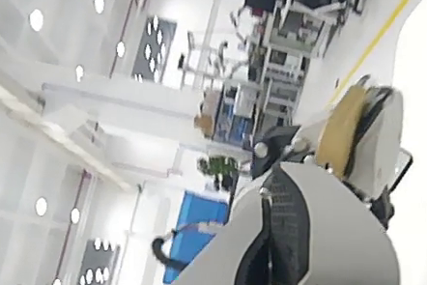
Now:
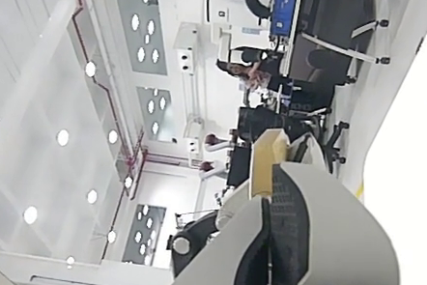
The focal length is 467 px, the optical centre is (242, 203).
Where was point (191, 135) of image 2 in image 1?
out of view
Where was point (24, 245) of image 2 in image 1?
[32, 51]
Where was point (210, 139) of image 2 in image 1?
out of view
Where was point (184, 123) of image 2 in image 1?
out of view
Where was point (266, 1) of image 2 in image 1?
out of view
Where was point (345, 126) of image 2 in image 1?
out of view
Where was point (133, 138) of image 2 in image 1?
out of view
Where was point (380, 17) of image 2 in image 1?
out of view
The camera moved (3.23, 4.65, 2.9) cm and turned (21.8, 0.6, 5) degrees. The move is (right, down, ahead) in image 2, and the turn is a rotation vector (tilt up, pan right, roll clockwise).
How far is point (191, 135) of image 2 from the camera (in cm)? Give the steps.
In image 1: out of view, so can't triangulate
Depth by eye: about 621.0 cm
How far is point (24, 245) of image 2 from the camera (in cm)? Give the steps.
In image 1: (32, 51)
Lens distortion: too large to triangulate
Depth by eye: about 463.9 cm
